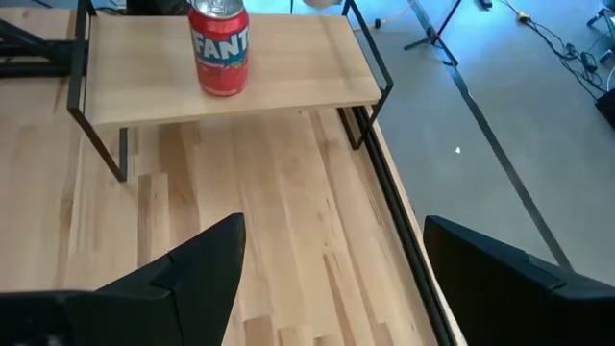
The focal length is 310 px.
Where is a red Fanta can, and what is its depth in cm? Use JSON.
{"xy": [216, 15], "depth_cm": 32.2}
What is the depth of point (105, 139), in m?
0.518
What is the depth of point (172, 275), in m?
0.063
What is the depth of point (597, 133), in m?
2.142
